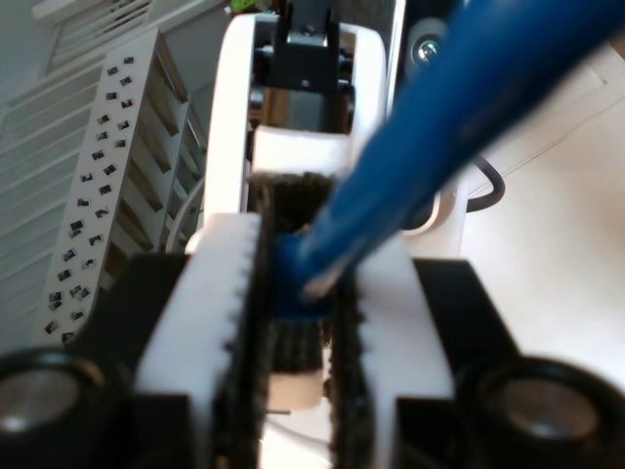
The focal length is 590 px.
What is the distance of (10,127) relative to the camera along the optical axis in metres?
3.250

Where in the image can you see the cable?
(499, 186)
